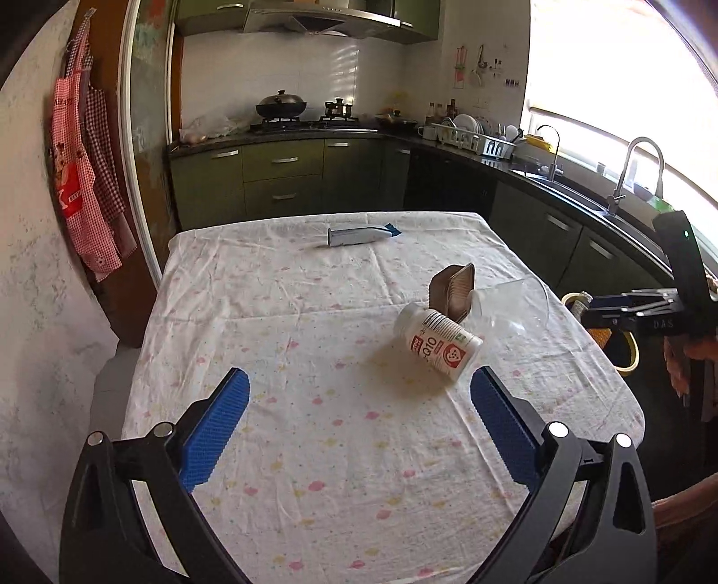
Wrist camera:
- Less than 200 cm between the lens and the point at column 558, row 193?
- Yes
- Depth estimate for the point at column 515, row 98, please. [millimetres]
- 1091 mm
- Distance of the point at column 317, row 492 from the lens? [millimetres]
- 162 mm
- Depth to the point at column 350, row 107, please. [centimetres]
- 150.5 cm
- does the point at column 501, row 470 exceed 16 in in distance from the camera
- No
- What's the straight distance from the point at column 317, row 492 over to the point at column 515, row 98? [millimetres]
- 1857 mm
